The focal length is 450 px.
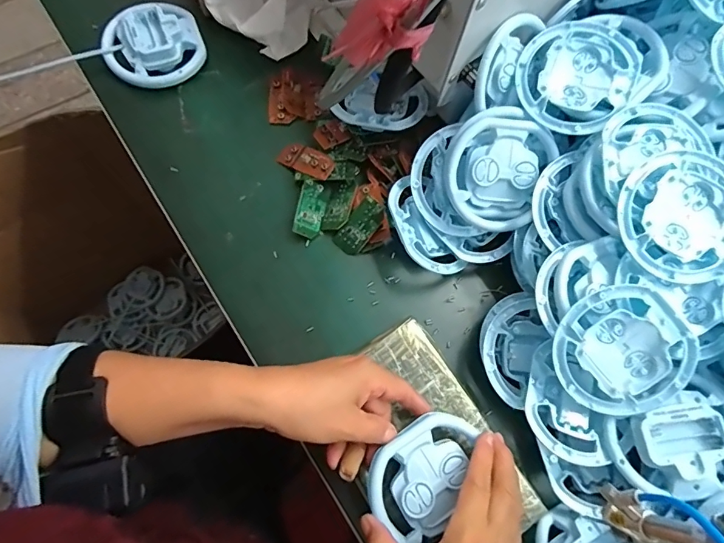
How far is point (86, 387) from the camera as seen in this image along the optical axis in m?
0.299

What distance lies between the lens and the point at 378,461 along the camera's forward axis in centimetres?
34.4

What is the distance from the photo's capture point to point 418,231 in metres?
0.439

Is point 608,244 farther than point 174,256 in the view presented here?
No

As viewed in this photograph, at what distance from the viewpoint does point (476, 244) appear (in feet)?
1.470

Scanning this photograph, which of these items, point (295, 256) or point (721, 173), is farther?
point (295, 256)

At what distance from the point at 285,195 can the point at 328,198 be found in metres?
0.043

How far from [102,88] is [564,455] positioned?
57.4 cm

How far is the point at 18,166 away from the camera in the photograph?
2.342 ft

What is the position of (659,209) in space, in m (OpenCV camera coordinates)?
(0.237, -0.049, 0.341)

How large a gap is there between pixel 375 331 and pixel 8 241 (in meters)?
0.750

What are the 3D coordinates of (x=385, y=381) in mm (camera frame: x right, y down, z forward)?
(18, 83, 338)

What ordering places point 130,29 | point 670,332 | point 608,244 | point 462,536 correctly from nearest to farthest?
point 462,536
point 670,332
point 608,244
point 130,29

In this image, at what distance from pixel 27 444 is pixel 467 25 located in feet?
1.372

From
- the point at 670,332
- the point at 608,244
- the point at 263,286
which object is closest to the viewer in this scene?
the point at 670,332

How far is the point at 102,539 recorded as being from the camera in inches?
9.43

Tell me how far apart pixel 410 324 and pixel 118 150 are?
2.054ft

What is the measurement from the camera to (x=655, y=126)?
0.361 meters

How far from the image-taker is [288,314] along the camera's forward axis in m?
0.433

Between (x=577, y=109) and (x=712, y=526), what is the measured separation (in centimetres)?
31.9

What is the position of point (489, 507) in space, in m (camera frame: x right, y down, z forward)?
(0.090, 0.165, 0.308)

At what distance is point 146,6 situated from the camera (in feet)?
1.633

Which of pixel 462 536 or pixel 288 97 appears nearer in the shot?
pixel 462 536
